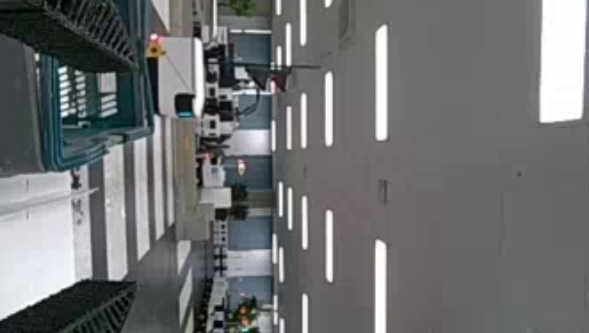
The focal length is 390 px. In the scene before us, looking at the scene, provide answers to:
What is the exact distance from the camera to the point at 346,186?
19.137 ft

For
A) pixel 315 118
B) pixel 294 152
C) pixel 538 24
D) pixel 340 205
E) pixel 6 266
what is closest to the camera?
pixel 6 266

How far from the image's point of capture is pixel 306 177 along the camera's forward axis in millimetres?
8654

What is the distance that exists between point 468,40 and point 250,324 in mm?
9028

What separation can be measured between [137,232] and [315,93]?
4.737 meters

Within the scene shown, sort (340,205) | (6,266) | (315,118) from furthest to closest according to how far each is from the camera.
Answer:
(315,118) → (340,205) → (6,266)

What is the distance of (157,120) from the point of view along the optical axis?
5.086 metres

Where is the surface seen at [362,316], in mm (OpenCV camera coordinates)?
(892, 1988, 5103)

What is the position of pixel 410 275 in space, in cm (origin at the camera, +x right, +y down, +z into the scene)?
(111.9, 105.8, 376.6)

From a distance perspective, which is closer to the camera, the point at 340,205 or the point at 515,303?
the point at 515,303

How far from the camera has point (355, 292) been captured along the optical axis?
539.0 centimetres

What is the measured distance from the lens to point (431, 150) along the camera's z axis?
3.363 m

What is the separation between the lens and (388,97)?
4.276 meters

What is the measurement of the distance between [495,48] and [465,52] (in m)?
0.333

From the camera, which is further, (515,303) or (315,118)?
(315,118)

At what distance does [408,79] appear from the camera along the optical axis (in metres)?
3.795

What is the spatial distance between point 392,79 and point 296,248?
6644mm

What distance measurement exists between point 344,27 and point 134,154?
11.652ft

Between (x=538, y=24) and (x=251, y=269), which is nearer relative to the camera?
(x=538, y=24)

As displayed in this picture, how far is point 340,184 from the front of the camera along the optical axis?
612.0cm

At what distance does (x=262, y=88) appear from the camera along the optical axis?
6.801 metres

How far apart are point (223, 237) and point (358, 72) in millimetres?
7982

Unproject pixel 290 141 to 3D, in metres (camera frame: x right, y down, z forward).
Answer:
(-0.110, -0.674, 10.577)
